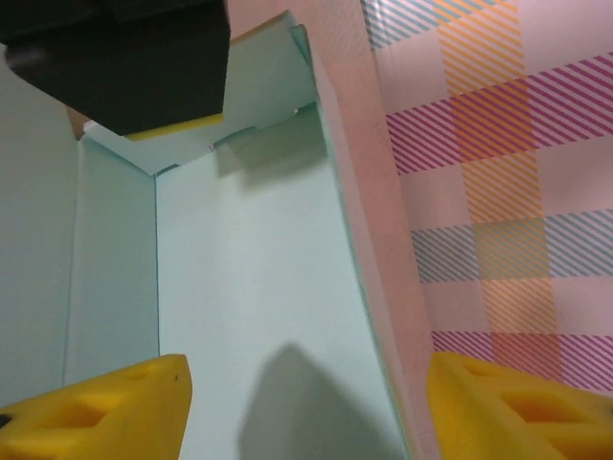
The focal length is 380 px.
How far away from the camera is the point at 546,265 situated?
503 millimetres

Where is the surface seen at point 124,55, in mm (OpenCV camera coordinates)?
(-44, -43, 92)

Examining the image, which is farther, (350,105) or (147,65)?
(350,105)

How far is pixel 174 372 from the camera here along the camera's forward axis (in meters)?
0.086

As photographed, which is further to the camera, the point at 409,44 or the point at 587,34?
the point at 409,44

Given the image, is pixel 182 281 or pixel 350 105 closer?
pixel 182 281

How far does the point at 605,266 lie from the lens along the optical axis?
18.60 inches

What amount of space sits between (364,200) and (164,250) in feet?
0.867

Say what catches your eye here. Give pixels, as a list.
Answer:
- flat mint panel [249,287]

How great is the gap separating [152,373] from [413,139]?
0.510 metres

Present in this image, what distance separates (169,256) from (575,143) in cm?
48.0

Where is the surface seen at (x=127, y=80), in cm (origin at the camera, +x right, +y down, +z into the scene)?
(-4.7, -4.1, 10.1)

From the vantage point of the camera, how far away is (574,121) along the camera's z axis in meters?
0.437

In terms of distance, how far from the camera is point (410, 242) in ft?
1.765

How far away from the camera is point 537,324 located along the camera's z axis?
1.753 ft

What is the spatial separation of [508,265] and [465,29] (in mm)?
317

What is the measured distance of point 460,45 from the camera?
1.521ft

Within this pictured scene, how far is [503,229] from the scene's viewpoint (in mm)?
513
